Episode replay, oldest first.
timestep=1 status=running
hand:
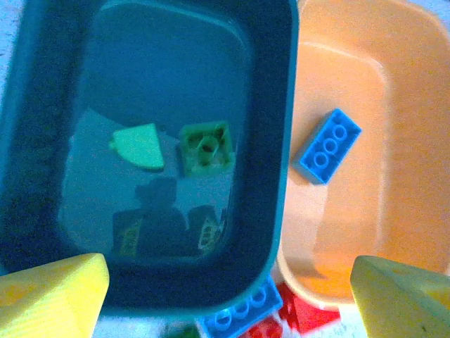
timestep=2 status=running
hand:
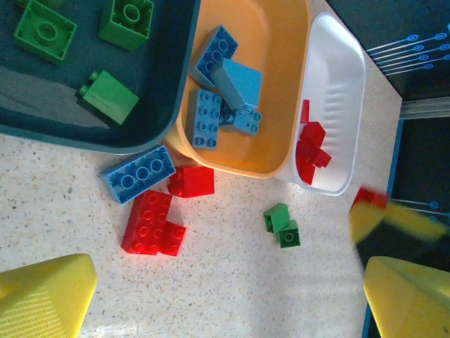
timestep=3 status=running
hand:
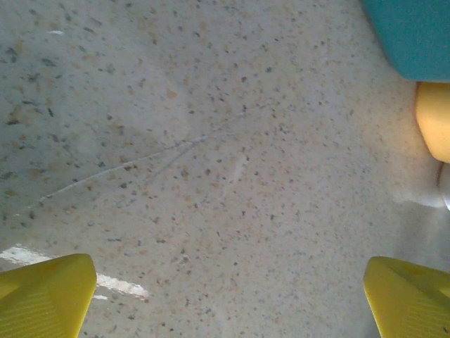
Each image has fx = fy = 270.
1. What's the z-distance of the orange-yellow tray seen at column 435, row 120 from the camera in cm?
About 25.7 cm
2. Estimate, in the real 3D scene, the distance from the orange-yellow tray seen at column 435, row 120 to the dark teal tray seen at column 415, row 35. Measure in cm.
About 12.1 cm
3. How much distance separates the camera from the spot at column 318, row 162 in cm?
About 20.5 cm
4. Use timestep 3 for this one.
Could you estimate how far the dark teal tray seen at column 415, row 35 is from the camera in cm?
About 17.3 cm
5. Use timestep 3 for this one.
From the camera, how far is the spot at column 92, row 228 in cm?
About 12.1 cm
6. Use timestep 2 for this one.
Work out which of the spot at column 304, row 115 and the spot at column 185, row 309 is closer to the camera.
The spot at column 185, row 309
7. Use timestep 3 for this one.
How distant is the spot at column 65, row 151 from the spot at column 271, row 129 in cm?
About 11.1 cm
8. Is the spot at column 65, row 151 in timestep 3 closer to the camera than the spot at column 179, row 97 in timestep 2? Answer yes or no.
Yes
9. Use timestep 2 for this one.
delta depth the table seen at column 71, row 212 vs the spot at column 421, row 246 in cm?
About 4.8 cm
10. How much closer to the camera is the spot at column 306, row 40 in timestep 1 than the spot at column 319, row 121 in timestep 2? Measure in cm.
21.8 cm
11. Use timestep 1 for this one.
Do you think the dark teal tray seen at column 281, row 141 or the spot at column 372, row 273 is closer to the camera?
The spot at column 372, row 273
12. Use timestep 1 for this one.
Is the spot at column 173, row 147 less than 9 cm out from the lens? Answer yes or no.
No
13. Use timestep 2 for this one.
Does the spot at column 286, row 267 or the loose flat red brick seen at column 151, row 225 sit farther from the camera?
The spot at column 286, row 267
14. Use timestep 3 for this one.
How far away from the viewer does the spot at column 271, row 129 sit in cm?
About 16.8 cm
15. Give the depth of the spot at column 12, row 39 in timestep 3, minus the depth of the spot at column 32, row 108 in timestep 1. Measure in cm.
-7.4 cm
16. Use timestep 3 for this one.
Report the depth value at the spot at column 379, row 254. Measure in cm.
About 32.2 cm
